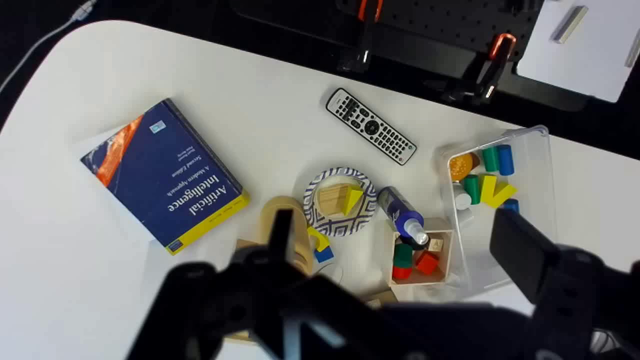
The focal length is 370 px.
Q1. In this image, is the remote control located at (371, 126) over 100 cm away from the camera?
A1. Nope

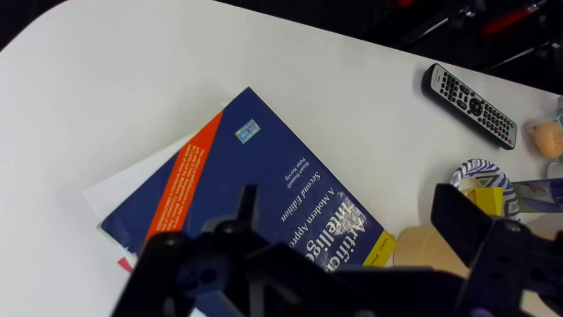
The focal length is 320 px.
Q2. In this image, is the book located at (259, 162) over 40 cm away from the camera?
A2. Nope

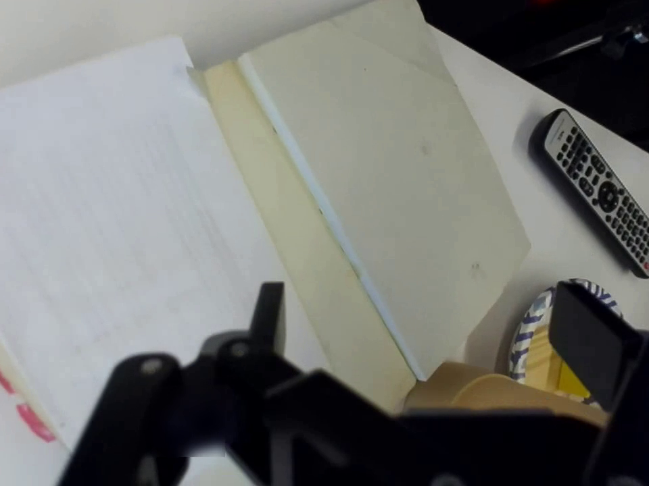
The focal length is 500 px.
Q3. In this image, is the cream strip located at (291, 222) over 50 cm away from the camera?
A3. Nope

